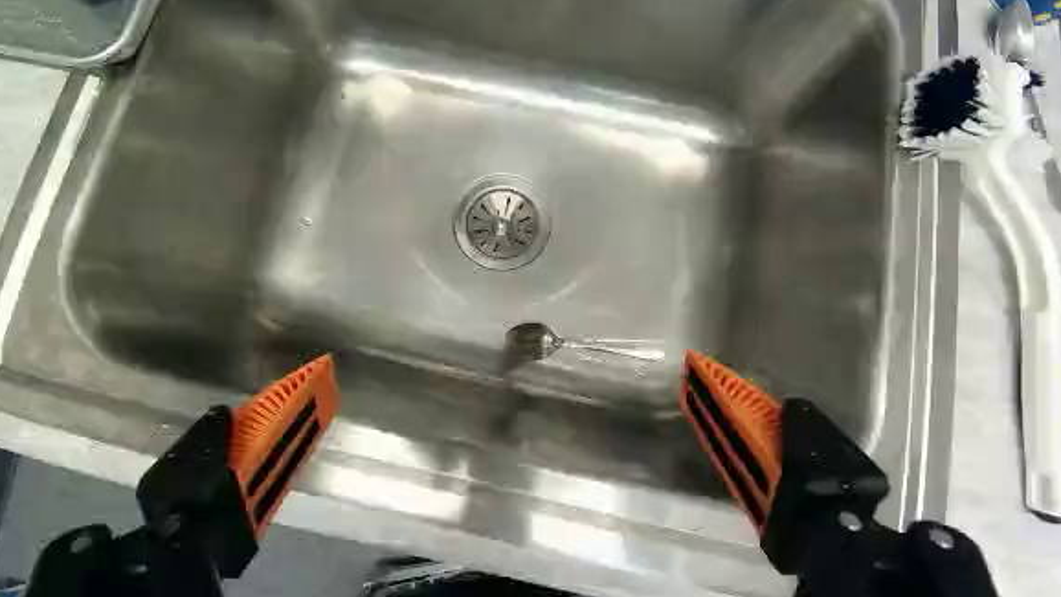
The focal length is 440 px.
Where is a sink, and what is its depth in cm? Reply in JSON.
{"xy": [617, 116], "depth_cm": 51.0}
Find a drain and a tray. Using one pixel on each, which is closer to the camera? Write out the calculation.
Drain: pixel (503, 223), depth ~ 50.0 cm
Tray: pixel (13, 50), depth ~ 30.9 cm
Depths: 30.9 < 50.0
Answer: tray
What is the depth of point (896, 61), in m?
0.322
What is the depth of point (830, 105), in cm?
38.2
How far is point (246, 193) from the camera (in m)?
0.439
